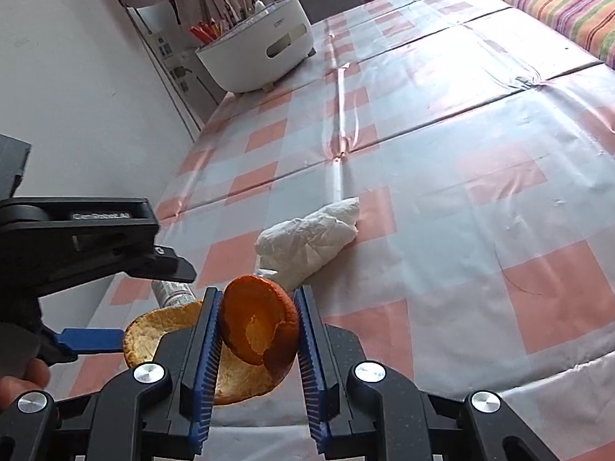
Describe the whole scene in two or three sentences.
A black gripper reaches over a table covered with a shiny pink and white checked cloth, with a curved orange-brown object at its fingertips and a round, flat beige item just behind. A crumpled white tissue lies further along the table, and a white container of pens and other thin items stands near the wall. Some brightly striped fabric shows in the top right corner.
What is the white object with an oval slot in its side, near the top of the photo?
A container holding pens
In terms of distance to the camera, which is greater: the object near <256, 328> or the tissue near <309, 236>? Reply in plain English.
It's the tissue.
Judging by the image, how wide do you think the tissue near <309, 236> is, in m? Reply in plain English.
I'd say 0.035 metres.
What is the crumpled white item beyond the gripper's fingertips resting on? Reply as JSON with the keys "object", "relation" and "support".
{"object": "crumpled white item", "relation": "on", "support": "checked tablecloth"}
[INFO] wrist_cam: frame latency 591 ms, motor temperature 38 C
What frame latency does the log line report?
The log line reports a frame latency of 591 ms.
